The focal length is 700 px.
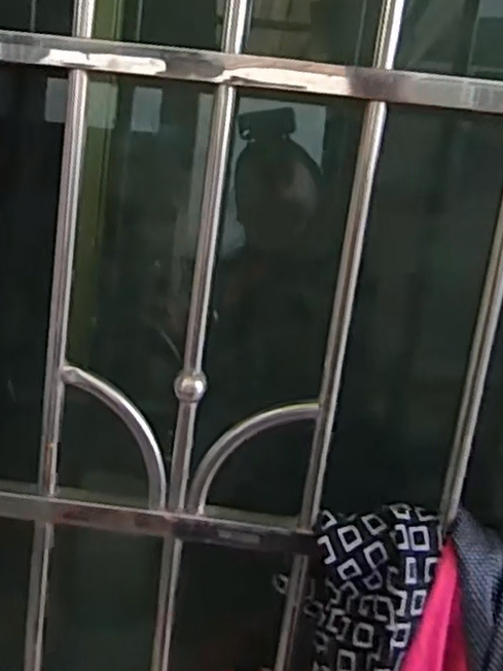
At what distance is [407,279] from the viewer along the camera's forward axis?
2.519 ft

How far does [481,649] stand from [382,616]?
76 mm

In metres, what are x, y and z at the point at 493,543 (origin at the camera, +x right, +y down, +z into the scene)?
(0.193, 0.165, 0.605)

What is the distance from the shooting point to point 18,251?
2.419 feet

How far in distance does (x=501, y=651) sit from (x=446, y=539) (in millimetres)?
85

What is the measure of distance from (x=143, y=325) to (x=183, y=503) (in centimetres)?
22.8

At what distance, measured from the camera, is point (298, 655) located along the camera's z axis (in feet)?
2.280

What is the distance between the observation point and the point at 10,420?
77.4 cm

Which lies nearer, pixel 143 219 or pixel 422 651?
pixel 422 651

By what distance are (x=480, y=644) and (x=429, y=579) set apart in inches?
2.20

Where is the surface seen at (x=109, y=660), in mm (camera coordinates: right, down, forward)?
(-176, 390, 882)

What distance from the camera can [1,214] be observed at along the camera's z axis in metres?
0.717

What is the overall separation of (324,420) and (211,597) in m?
0.602

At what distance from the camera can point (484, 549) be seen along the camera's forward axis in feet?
1.969

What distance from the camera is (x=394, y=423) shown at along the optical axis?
797 mm

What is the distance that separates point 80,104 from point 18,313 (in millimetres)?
319

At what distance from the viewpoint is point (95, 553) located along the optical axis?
0.889m

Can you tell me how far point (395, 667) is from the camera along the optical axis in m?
0.586

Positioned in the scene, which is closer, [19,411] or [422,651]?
[422,651]

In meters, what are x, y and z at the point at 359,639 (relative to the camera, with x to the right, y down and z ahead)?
(0.085, 0.244, 0.607)
